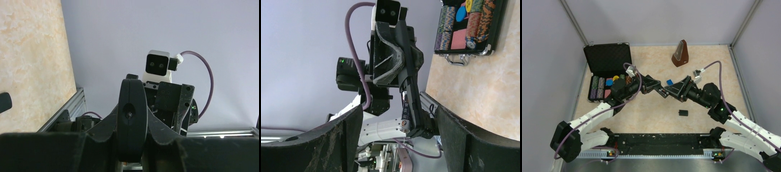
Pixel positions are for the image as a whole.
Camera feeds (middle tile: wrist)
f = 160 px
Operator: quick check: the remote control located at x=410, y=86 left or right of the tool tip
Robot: right
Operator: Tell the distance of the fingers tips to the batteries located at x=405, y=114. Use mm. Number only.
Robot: 8
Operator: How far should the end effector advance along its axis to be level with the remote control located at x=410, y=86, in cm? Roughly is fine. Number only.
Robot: 2
